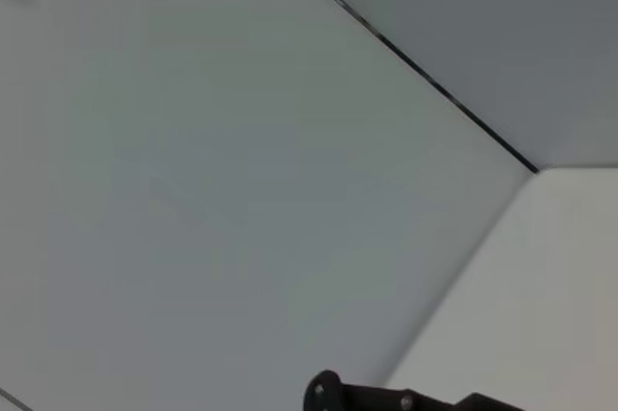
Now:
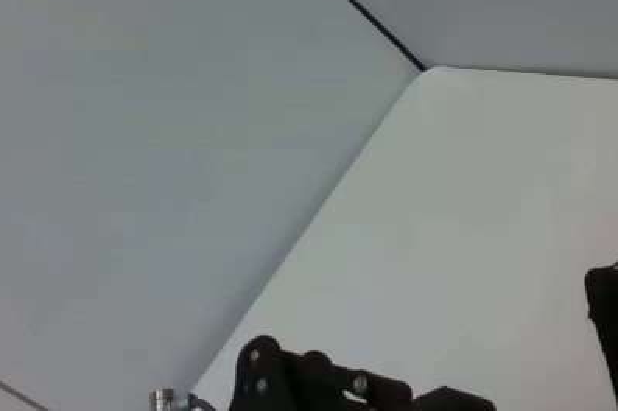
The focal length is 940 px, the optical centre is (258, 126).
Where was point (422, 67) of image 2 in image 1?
[535, 169]
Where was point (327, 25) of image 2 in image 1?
[438, 132]
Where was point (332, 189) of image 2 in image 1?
[450, 292]
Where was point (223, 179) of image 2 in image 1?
[341, 281]
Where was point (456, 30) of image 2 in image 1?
[564, 129]
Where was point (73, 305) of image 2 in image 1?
[199, 404]
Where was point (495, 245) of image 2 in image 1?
[612, 335]
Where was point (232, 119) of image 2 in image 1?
[348, 222]
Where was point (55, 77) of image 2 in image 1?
[181, 183]
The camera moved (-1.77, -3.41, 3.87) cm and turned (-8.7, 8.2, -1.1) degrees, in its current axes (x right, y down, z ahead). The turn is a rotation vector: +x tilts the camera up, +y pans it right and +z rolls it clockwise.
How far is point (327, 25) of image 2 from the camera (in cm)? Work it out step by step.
In image 1: (438, 132)
Lens distortion: small
Corrected for the turn = (438, 132) rotated by (8.7, -8.2, 1.1) degrees = (303, -9)
Parallax in y = -9 - 25 = -34 px
Pixels from centre = -9 - 126 = -135 px
Depth = (focal length * move down - pixels from centre * move ahead) / parallax = (940 * (-3.41) - (-135) * 3.87) / (-34) = (-3205.4 - (-522.45)) / (-34) = -2682.95 / (-34) = 78.9 cm
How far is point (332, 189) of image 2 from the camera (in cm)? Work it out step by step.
In image 1: (450, 292)
Lens distortion: small
Corrected for the turn = (450, 292) rotated by (8.7, -8.2, 1.1) degrees = (309, 148)
Parallax in y = 148 - 189 = -41 px
Pixels from centre = 148 - 126 = 22 px
Depth = (focal length * move down - pixels from centre * move ahead) / parallax = (940 * (-3.41) - 22 * 3.87) / (-41) = (-3205.4 - 85.14) / (-41) = -3290.54 / (-41) = 80.3 cm
